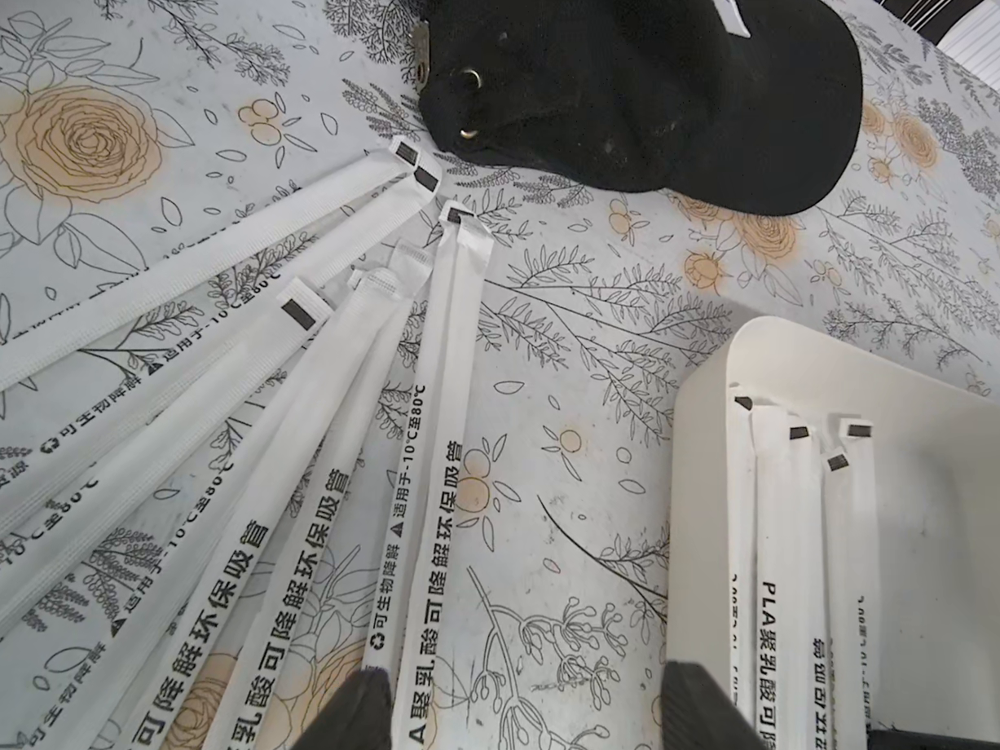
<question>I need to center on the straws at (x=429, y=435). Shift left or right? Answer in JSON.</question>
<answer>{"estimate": "left"}</answer>
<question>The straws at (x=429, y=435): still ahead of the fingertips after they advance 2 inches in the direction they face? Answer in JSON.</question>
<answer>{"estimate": true}</answer>
